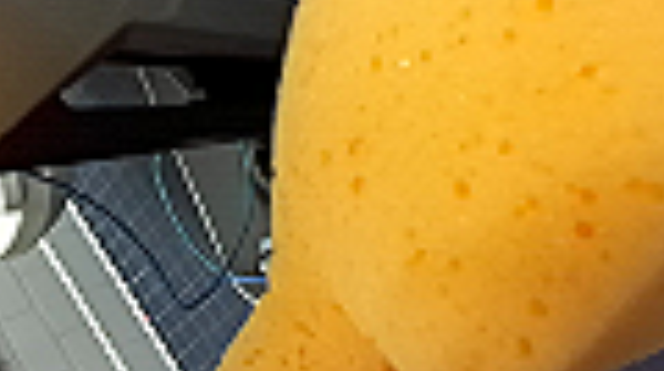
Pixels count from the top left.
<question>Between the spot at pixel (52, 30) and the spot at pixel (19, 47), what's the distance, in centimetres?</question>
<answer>1.2</answer>
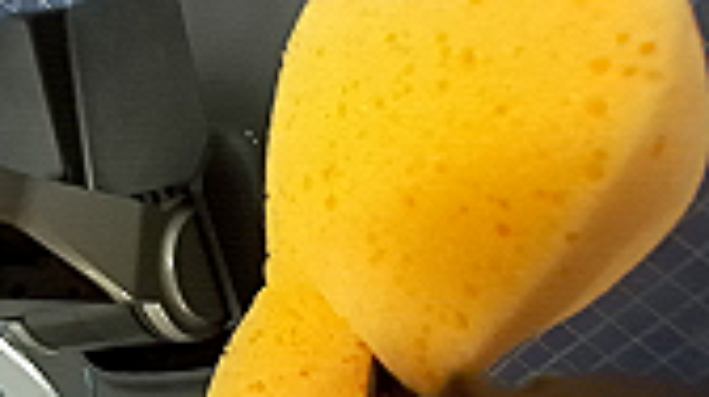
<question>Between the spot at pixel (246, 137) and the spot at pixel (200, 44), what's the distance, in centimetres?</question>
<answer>9.5</answer>
